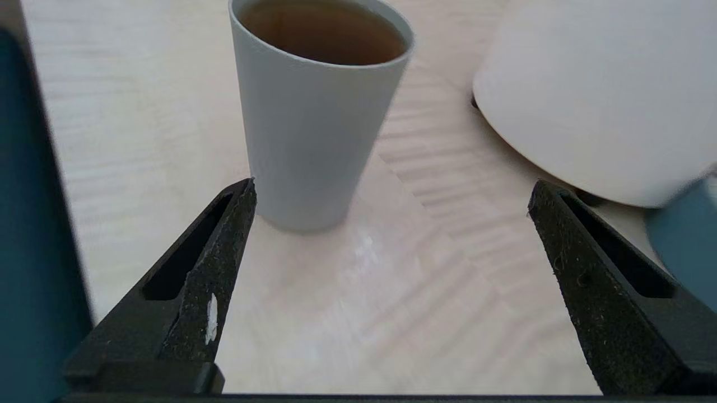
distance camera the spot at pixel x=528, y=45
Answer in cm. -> Approximately 25.3 centimetres.
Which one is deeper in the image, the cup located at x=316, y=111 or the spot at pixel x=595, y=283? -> The cup located at x=316, y=111 is the farther one.
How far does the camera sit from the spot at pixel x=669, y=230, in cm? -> Somewhere near 25.3 centimetres.
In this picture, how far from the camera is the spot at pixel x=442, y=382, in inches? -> It's about 6.8 inches away.
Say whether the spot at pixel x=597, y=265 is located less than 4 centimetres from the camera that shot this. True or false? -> False
